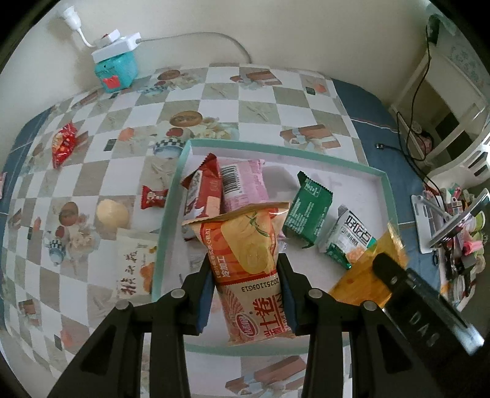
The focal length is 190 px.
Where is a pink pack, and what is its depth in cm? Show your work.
Location: (244, 187)
Endpoints: (223, 185), (263, 181)
Apparent size = sqrt((263 - 223)^2 + (185 - 181)^2) = 40 px
True size: about 4.2 cm
Depth = focal length * true size / apparent size = 190 * 4.2 / 40 = 19.9 cm
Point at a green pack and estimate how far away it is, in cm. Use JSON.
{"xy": [305, 219], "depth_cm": 19.0}
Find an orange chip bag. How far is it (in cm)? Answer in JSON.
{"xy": [240, 239], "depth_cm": 9.5}
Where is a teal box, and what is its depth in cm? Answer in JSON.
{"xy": [116, 72], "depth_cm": 24.2}
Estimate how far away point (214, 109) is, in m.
0.274
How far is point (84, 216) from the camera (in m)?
0.195
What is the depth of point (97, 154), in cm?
23.0
